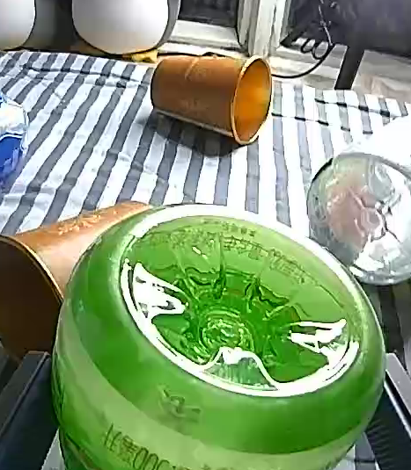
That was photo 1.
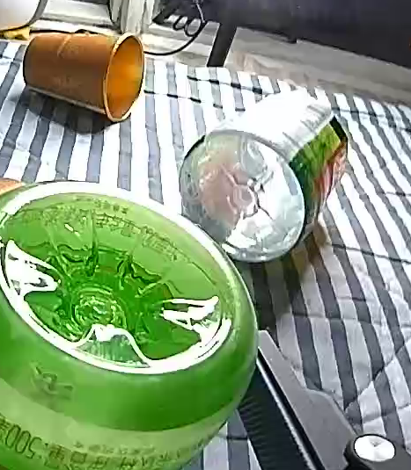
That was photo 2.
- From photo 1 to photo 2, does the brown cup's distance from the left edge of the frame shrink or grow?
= shrink
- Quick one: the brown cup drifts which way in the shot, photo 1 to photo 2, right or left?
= left
